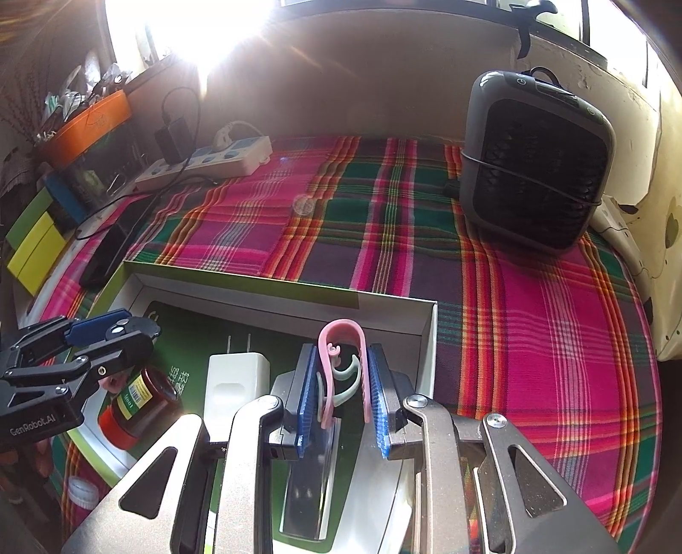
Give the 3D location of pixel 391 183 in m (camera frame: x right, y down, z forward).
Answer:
(0.053, -0.104, 0.248)

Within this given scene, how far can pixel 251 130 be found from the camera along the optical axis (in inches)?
13.78

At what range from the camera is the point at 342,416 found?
122 mm

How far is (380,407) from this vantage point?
0.078 m

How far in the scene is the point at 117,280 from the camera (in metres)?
0.166

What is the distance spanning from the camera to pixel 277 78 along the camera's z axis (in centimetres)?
28.3

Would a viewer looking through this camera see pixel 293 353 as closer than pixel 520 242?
Yes

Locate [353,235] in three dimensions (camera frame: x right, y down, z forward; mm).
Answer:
(11, -40, 204)

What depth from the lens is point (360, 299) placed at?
128mm

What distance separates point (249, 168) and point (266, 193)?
6.7 cm

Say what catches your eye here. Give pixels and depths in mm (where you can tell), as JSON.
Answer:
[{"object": "grey fan heater", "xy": [537, 171], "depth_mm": 128}, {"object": "small white-capped bottle", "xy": [83, 497]}]

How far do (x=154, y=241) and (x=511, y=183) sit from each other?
336 mm

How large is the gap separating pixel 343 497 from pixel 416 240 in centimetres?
17.7

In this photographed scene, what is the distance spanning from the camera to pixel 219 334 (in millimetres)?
158

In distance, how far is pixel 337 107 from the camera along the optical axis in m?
0.306

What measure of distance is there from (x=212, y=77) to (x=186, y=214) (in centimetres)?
26.1

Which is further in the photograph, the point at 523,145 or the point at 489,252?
the point at 489,252

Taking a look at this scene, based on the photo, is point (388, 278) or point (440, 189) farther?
point (440, 189)
